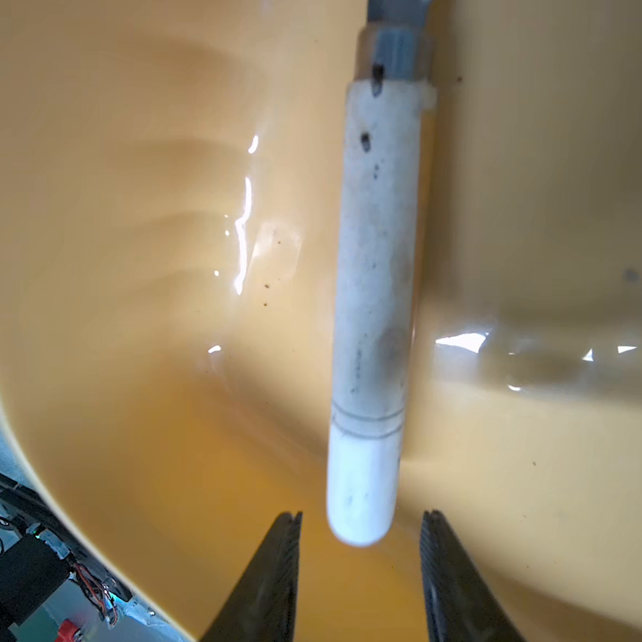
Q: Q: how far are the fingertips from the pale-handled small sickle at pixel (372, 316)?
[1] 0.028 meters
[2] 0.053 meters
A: 2
